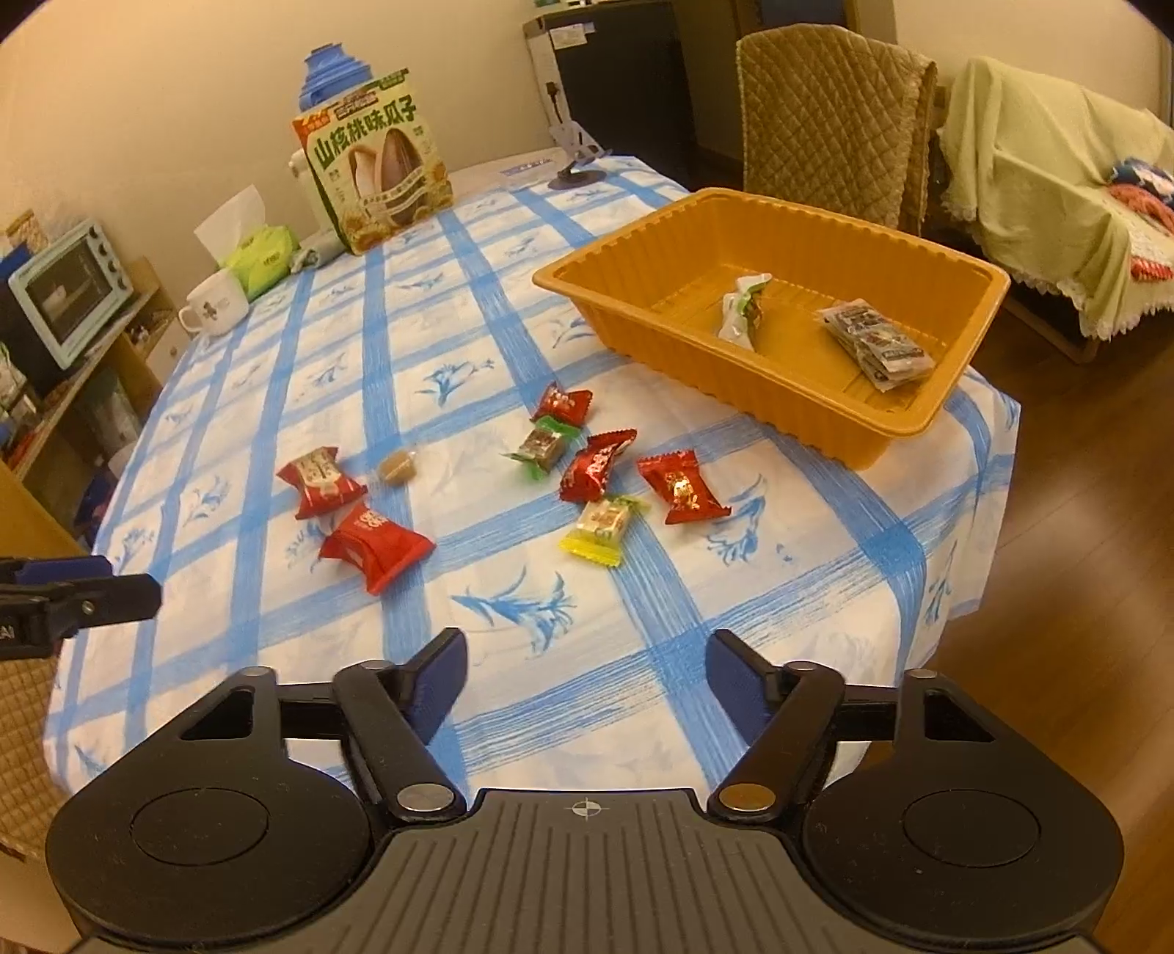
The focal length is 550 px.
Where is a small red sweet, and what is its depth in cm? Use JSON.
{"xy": [560, 406], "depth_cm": 33.4}
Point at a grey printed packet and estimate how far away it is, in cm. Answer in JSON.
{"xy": [877, 344], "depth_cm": 30.2}
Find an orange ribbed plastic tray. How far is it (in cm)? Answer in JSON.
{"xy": [646, 293], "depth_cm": 40.2}
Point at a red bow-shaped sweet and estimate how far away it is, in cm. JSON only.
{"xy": [678, 487], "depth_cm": 26.9}
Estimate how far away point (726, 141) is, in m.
2.549
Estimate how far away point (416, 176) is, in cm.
68.8
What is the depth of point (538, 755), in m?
0.213
